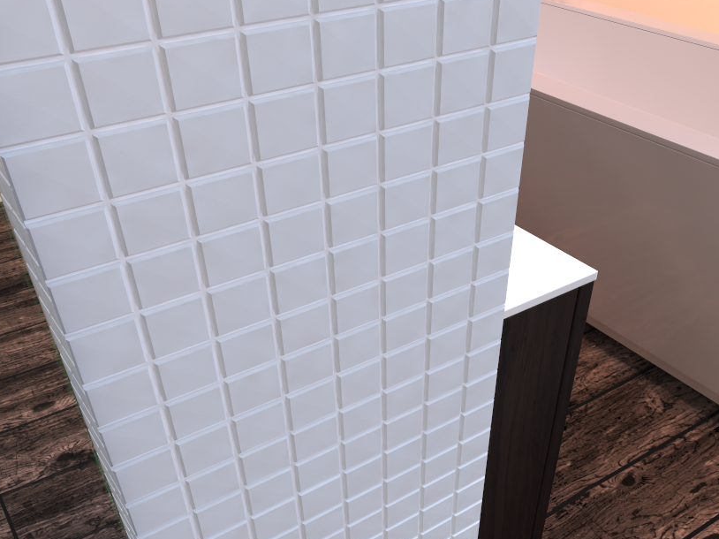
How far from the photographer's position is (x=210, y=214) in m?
0.22

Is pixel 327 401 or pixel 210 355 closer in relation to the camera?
pixel 210 355

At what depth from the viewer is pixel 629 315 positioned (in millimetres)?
1934

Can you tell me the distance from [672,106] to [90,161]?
2485mm

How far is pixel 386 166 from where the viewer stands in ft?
0.80

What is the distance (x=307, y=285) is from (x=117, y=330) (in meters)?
0.06

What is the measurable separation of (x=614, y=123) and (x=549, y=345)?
41.4 inches

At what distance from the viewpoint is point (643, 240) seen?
1.78 meters

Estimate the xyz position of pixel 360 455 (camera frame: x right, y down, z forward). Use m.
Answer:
(0.00, 0.08, 0.32)

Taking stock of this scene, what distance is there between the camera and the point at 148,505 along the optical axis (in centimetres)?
27

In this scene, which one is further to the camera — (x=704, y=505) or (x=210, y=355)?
(x=704, y=505)

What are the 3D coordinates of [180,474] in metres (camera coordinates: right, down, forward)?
(-0.06, 0.07, 0.27)

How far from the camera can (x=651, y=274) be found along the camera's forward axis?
1.80 meters

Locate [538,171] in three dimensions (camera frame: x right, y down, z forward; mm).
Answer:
(460, -251, 2001)

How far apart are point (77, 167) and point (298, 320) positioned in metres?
0.09

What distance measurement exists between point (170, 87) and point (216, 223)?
42 millimetres

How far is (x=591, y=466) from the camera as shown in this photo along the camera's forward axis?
5.73 ft

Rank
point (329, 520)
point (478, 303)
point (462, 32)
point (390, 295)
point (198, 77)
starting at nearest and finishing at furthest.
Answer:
point (198, 77) → point (462, 32) → point (390, 295) → point (478, 303) → point (329, 520)

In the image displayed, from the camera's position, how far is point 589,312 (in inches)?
81.5

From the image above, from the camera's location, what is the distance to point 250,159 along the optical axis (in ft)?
0.71

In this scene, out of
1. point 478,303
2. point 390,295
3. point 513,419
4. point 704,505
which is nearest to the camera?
point 390,295

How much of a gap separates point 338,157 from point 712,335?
1.70 meters
